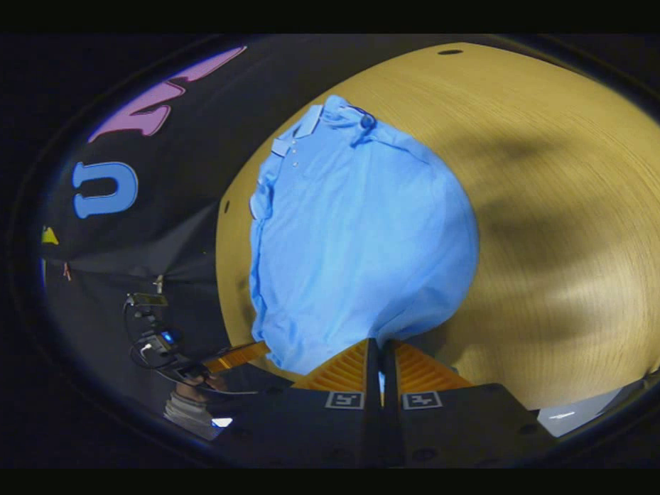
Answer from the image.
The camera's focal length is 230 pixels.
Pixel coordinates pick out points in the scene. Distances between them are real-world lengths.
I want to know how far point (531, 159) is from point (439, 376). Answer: 18.4cm.
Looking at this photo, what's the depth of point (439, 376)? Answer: 7.8cm.
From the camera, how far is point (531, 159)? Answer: 11.0cm.
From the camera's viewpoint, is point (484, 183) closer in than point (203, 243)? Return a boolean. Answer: True
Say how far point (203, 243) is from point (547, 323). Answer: 101.7cm.
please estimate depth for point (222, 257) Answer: 65.9cm.
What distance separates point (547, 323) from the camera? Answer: 9.3cm.
